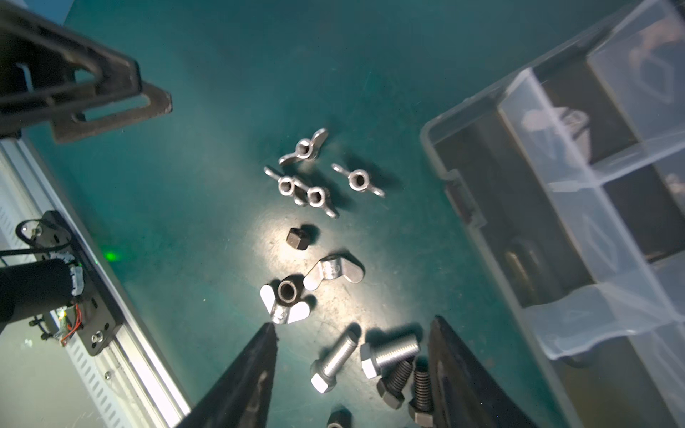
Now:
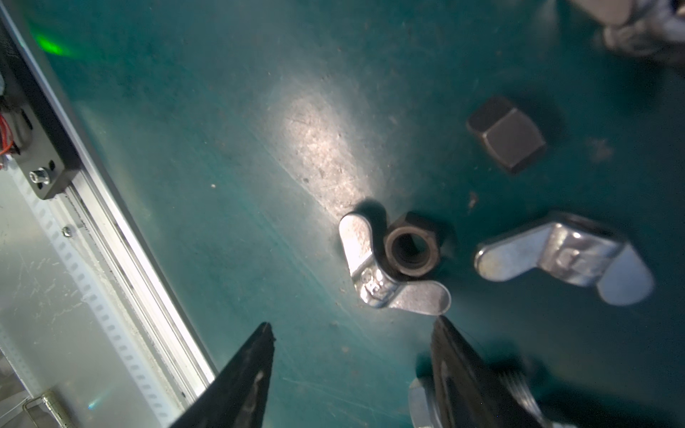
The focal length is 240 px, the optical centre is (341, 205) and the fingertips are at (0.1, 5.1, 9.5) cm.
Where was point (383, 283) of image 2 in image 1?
[282, 310]
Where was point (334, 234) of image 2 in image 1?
[261, 299]
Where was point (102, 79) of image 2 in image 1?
[144, 265]
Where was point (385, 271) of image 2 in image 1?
[281, 305]
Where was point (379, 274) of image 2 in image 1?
[279, 307]
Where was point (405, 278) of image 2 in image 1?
[289, 304]
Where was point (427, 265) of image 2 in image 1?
[295, 295]
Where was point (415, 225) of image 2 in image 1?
[284, 279]
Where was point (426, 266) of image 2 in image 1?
[293, 295]
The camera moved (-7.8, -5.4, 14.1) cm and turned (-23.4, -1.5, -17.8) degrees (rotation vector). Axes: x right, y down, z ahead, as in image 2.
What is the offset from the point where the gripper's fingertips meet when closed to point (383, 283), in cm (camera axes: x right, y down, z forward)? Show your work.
Same point in image 1: (282, 310)
Lens distortion: small
Corrected for the turn = (282, 310) rotated by (23.4, 1.5, 17.8) degrees = (280, 187)
Parallax in x = 280 - 383 = -103 px
Pixels from centre = 280 - 341 = -61 px
Depth = (focal length * move right - pixels from centre * move ahead) / parallax = (240 * (-7.8) - (-61) * 14.1) / (-103) = (-1872 - (-860.1)) / (-103) = -1011.9 / (-103) = 9.8 cm
Right of the camera: about 1.7 cm
Down from the camera: about 2.9 cm
Offset = (right, down, depth) - fingertips = (1.7, 2.9, 9.8) - (0.1, 5.1, 9.5) = (1.6, -2.2, 0.3) cm
Would the fingertips close on that exact spot? maybe
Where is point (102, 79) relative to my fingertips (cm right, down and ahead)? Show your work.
Same point in image 1: (144, 265)
Lens distortion: small
Corrected for the turn = (144, 265) rotated by (23.4, 1.5, 17.8) degrees = (154, 104)
Parallax in x = 154 - 102 = 52 px
Pixels from centre = 154 - 341 = -187 px
Depth = (focal length * move right - pixels from centre * move ahead) / parallax = (240 * (-7.8) - (-187) * 14.1) / 52 = (-1872 - (-2636.7)) / 52 = 764.7 / 52 = 14.7 cm
Right of the camera: about -14.7 cm
Down from the camera: about -7.3 cm
Offset = (right, down, depth) - fingertips = (-14.7, -7.3, 14.7) - (0.1, 5.1, 9.5) = (-14.8, -12.4, 5.2) cm
Would the fingertips close on that exact spot? no
